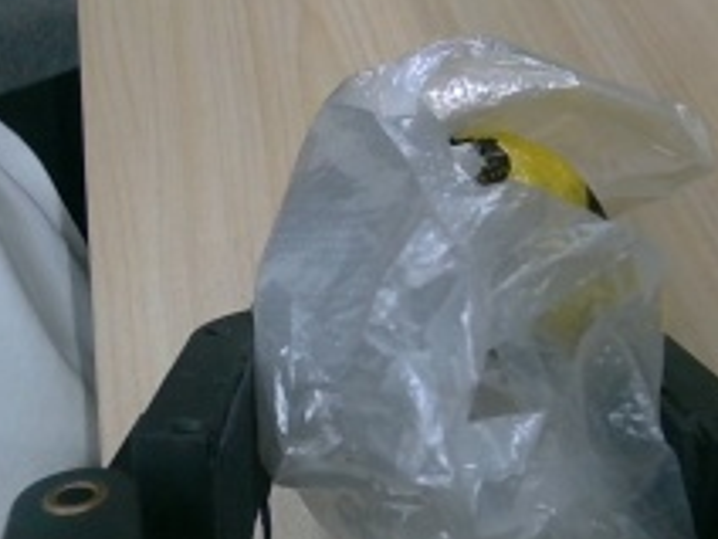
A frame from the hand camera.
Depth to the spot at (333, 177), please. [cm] 8.9 centimetres.
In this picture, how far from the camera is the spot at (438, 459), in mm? 71 millimetres.
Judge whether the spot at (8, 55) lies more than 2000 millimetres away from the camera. No.
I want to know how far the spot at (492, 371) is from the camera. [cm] 7.4 centimetres.
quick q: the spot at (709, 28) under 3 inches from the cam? No.
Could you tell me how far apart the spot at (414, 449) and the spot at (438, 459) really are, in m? 0.003 metres.
